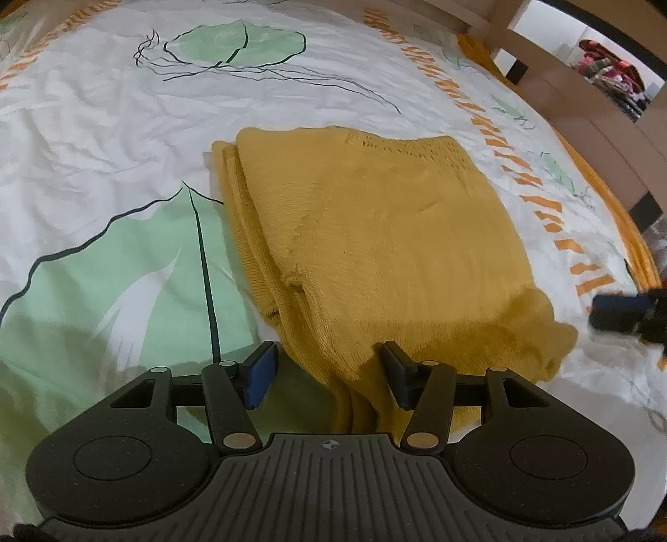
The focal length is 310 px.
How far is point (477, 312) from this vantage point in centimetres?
15.7

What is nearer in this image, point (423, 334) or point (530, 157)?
point (423, 334)

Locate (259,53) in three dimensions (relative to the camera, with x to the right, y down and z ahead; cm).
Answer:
(-10.0, -31.4, 34.1)

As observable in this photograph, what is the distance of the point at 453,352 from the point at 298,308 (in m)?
0.075

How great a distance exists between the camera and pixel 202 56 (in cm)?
31.0

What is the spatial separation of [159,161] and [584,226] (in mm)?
550

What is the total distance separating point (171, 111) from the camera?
0.217 metres

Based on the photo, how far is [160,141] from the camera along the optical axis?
19.1cm

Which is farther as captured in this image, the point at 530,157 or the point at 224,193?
the point at 530,157

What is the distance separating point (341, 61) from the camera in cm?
38.5

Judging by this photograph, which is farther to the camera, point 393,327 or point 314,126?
point 314,126

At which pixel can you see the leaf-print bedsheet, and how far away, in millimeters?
(104, 158), 164 millimeters

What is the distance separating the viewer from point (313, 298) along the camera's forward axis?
12.3 centimetres

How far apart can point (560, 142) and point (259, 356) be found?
851 millimetres

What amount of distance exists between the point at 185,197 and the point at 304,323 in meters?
0.109

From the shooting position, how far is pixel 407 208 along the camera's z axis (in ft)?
0.578

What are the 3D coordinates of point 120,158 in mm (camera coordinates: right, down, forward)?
(-148, -84, 169)

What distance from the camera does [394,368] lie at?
10.9cm
